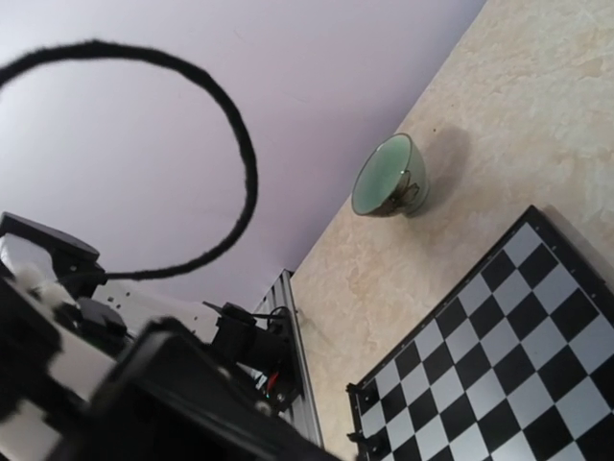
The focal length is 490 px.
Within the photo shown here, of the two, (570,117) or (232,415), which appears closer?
(232,415)

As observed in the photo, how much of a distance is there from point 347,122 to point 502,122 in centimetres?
33.4

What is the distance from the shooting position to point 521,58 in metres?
0.57

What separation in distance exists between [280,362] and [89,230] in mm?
430

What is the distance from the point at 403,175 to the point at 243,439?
1.575ft

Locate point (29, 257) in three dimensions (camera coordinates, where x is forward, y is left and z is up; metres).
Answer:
(0.433, 0.262, -0.026)

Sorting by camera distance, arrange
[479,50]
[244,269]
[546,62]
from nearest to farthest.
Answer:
[546,62] < [479,50] < [244,269]

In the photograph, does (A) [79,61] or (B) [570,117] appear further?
(A) [79,61]

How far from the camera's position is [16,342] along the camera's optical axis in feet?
0.42

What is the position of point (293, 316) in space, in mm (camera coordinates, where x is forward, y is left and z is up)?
(805, 15, -142)

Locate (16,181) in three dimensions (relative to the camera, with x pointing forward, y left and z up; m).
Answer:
(0.792, 0.506, 0.086)

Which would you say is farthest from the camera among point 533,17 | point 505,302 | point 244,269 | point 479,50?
point 244,269

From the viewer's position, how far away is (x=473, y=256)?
19.19 inches

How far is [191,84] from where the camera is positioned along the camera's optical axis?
2.522ft

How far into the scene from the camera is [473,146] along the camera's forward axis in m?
0.58

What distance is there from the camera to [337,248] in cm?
78.1

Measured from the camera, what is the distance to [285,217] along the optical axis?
0.90 m

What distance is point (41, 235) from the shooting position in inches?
18.08

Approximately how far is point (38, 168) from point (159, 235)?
0.813ft

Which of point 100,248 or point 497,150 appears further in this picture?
point 100,248

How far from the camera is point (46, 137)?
30.17 inches

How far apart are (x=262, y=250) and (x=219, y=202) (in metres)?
0.13

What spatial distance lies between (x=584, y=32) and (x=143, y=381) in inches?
22.11
